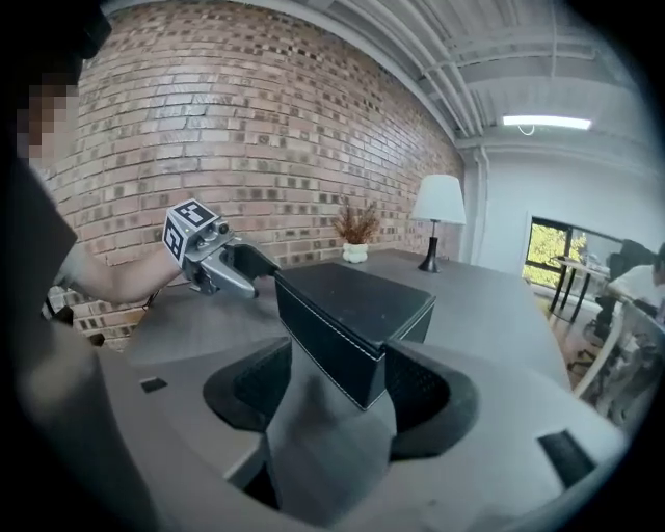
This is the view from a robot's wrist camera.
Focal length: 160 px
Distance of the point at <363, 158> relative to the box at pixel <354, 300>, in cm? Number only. 99.8
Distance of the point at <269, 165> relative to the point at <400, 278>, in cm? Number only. 68.8
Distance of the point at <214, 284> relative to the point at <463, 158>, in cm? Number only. 399.4
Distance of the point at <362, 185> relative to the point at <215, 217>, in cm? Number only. 87.8
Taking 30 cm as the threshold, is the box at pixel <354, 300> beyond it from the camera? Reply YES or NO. NO
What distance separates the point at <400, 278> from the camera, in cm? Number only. 49.8
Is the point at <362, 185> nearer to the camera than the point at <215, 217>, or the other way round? point at <215, 217>
